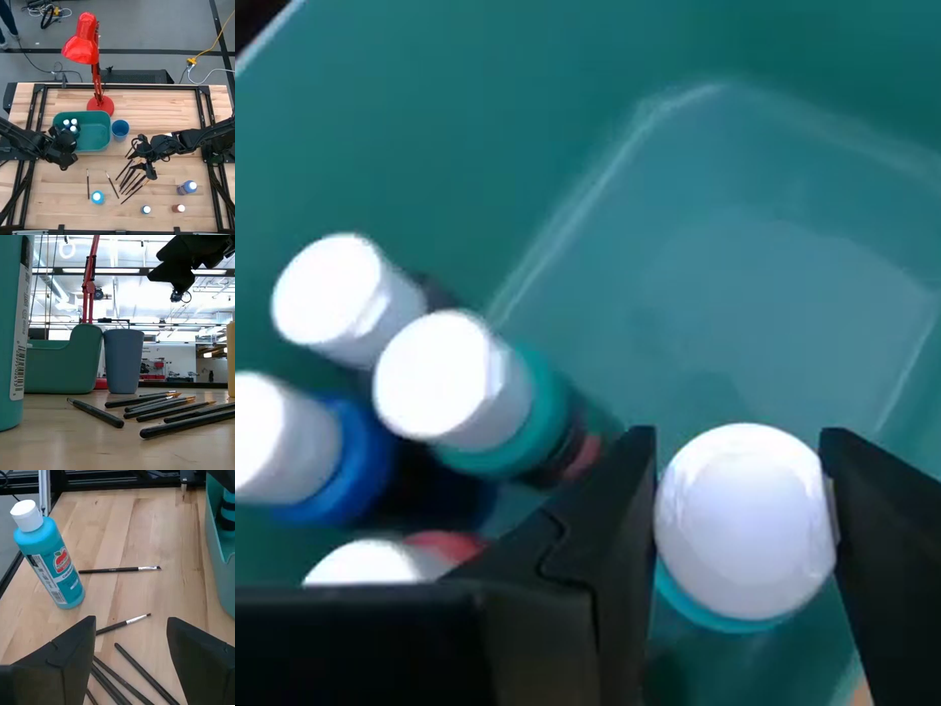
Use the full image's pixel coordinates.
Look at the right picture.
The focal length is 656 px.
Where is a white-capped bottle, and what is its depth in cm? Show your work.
Location: (736, 529)
Edge pixels: (655, 528), (833, 528)
Apparent size = 833 - 655 = 178 px
True size ≈ 2.4 cm
Distance from the camera = focal length × true size / apparent size = 656 × 2.4 / 178 = 8.8 cm
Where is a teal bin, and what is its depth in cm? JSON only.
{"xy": [841, 220], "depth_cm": 24.0}
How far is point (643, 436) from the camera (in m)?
0.10
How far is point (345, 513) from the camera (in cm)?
15.2
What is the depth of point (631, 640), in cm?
8.1
